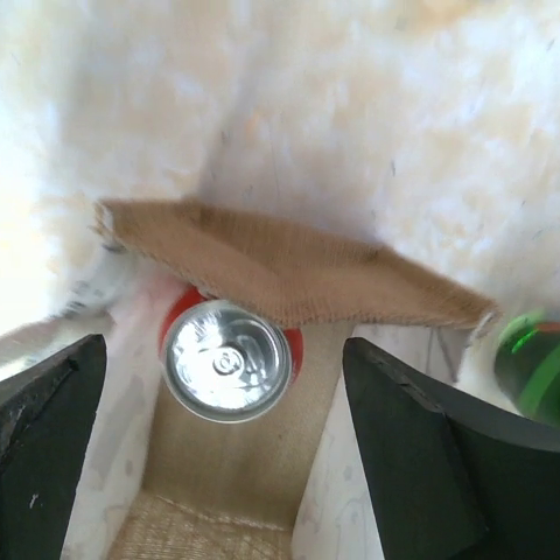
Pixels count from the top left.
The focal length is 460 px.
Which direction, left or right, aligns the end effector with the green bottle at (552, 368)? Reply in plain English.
The green bottle at (552, 368) lies to the gripper's right.

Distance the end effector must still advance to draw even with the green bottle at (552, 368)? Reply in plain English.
For the fingertips to be even with the green bottle at (552, 368), the arm must advance 0.043 m.

